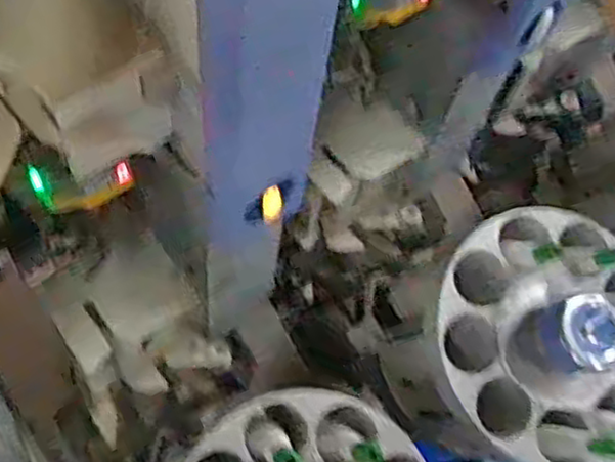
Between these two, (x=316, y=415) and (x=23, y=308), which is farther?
(x=23, y=308)

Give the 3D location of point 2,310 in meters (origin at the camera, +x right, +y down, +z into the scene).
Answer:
(-0.331, 0.088, 0.759)

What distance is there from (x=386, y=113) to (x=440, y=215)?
22.2 cm

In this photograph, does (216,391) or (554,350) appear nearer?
(554,350)

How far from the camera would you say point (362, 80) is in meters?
0.781

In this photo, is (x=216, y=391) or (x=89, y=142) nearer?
(x=89, y=142)

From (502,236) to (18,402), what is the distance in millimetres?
536

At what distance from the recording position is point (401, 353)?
0.835 m

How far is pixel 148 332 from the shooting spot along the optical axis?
84.3cm

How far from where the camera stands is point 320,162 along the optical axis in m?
0.821

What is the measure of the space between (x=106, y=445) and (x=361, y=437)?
1.035ft

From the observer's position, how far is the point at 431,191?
983 mm

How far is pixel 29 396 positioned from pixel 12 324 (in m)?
0.081

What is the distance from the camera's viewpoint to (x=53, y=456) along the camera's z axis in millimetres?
762

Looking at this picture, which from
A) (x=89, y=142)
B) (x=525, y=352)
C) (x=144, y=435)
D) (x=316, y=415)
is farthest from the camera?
(x=144, y=435)

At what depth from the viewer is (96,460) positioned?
79.0 centimetres

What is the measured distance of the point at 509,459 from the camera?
0.702 metres

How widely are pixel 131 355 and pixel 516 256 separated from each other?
16.76 inches

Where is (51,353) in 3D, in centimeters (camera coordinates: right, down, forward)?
(-28.2, 13.6, 77.8)

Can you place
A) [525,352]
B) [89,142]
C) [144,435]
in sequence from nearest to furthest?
[89,142] → [525,352] → [144,435]

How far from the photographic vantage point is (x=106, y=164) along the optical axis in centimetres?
51.7

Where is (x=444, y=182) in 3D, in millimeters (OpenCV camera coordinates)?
(175, -64, 985)

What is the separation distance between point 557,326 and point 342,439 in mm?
227
